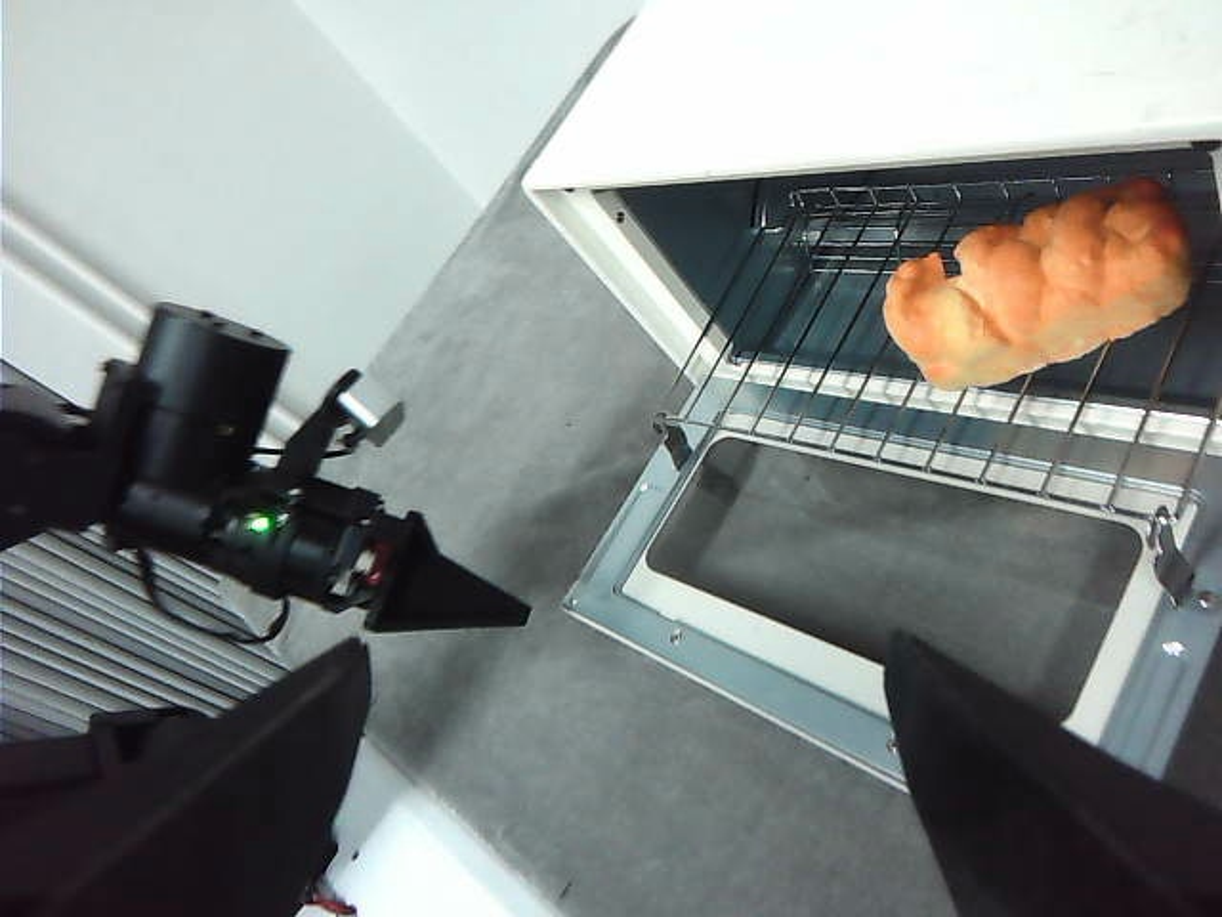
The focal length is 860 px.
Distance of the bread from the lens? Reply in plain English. Estimated at 30.9 cm.
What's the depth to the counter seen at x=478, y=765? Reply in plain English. It's about 50.6 cm away.
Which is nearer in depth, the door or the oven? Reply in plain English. The oven is closest.
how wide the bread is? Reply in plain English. Roughly 5.4 cm.
